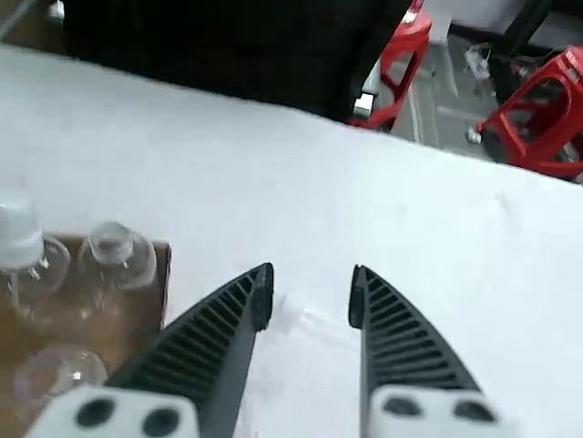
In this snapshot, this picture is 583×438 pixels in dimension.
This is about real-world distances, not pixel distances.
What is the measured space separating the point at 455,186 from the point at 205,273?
291mm

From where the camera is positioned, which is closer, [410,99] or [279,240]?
[279,240]

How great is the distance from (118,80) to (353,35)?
30.6 centimetres

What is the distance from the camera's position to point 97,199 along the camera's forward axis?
1.121 feet

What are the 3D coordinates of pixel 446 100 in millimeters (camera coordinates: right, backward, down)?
(647, -1841, -529)

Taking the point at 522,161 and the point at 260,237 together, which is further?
the point at 522,161

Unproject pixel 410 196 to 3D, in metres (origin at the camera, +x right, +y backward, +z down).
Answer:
(0.115, -0.434, -0.024)

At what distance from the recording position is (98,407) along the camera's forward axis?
7.4cm

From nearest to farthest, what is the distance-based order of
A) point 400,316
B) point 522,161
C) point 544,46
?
point 400,316 < point 522,161 < point 544,46

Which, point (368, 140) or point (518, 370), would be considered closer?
point (518, 370)

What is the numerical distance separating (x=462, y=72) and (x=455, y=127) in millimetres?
407

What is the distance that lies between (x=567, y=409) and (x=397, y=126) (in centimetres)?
143.7

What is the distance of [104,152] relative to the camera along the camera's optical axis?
36.8 centimetres

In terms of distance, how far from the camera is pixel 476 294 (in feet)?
1.280

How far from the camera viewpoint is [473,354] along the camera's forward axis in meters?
0.357

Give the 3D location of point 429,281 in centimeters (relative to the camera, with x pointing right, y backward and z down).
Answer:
(11.9, -38.4, 5.8)

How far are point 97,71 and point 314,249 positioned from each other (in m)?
0.286

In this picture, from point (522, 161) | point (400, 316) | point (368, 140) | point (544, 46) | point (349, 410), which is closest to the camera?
point (400, 316)

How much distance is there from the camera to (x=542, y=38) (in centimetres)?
198.5

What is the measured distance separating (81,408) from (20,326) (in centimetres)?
25.5

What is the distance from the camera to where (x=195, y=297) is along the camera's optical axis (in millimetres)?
321

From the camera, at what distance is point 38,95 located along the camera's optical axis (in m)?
0.385

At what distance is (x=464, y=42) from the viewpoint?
83.76 inches
